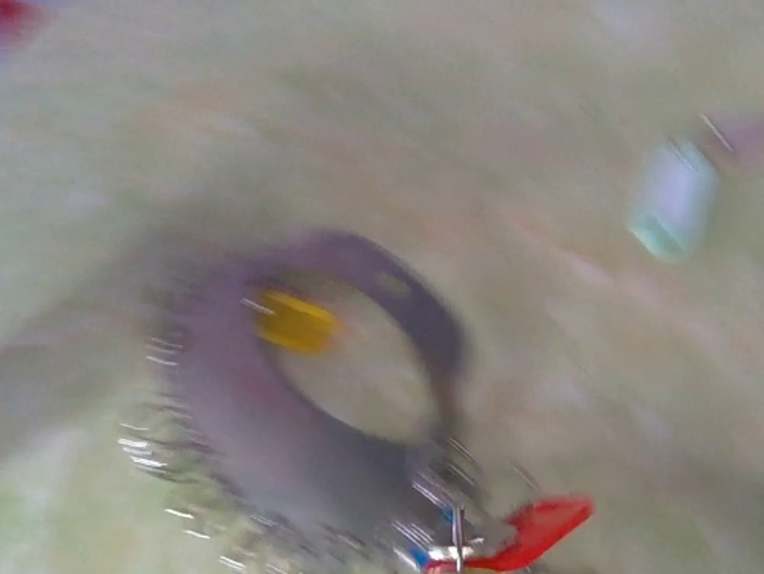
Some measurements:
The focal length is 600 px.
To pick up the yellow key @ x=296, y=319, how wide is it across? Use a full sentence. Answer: From the image, the width of the yellow key @ x=296, y=319 is estimated at 25 mm.
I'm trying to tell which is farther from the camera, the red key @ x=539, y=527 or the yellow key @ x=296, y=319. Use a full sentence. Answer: Ranking the red key @ x=539, y=527 and the yellow key @ x=296, y=319 by depth, the farther comes out as the yellow key.
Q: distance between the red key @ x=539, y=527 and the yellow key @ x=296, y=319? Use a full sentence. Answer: A straight line from the red key @ x=539, y=527 to the yellow key @ x=296, y=319 would be 145 mm long.
